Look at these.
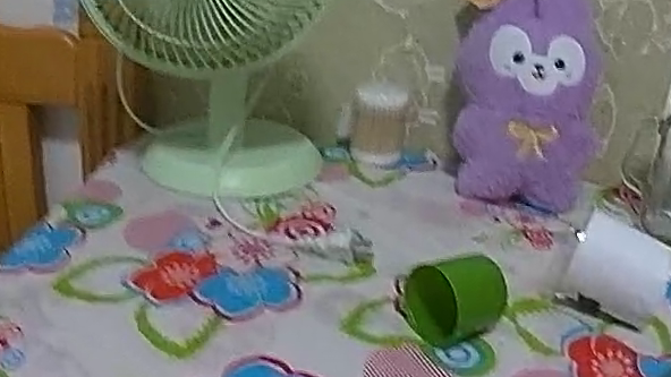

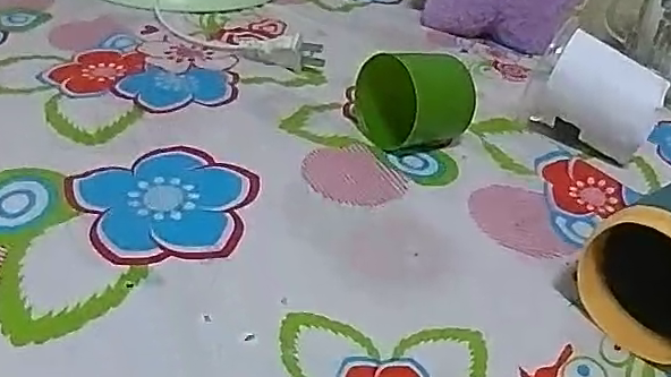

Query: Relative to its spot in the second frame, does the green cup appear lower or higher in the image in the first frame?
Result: Lower.
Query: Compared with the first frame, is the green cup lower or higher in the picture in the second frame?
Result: Higher.
